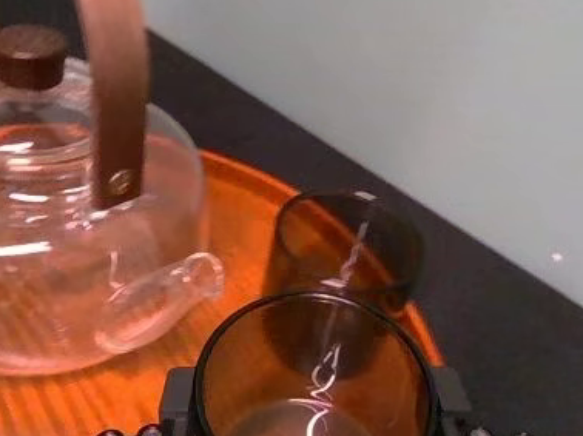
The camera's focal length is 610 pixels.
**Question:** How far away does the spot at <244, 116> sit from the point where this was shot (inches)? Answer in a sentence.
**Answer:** The camera's distance to the spot at <244, 116> comes out to 18.3 in.

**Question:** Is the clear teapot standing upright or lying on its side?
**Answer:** The clear teapot is standing upright.

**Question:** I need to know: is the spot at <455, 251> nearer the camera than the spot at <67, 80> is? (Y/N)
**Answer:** N

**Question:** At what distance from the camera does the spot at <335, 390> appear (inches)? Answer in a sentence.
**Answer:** In this image, the depth of the spot at <335, 390> is roughly 7.9 in.

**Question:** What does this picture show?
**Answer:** A clear glass teapot with a wooden handle and two dark see-through cups are seen with an orange tray on a dark surface, next to a pale wall-like area.

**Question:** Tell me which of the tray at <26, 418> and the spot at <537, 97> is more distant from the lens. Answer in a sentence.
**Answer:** Between the tray at <26, 418> and the spot at <537, 97>, the greater distance from the camera belongs to the spot at <537, 97>.

